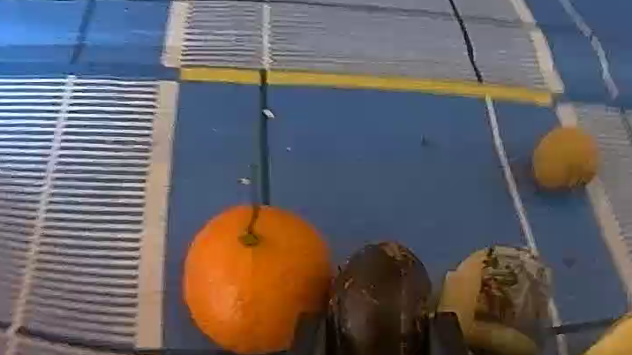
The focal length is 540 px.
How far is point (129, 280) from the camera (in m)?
0.15
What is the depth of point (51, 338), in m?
0.13
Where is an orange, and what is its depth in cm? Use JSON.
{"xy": [258, 273], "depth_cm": 13.1}
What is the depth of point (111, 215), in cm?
16.2
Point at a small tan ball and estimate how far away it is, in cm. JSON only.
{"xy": [567, 157], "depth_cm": 20.0}
